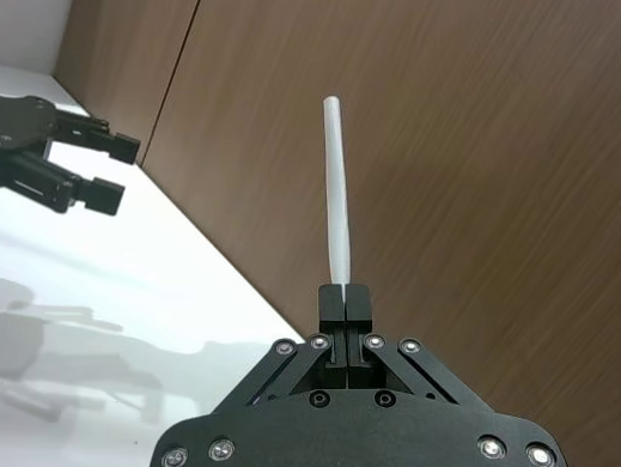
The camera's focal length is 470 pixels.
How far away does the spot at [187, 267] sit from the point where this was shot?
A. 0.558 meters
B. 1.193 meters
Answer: A.
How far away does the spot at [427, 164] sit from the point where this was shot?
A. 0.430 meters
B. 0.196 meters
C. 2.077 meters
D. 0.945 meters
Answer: A.
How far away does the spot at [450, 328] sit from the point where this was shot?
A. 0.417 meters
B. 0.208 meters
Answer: A.
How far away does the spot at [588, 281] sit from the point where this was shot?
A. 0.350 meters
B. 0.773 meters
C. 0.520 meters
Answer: A.
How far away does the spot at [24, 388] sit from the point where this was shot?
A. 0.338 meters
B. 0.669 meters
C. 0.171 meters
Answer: A.
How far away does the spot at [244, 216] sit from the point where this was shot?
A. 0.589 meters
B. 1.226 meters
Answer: A.
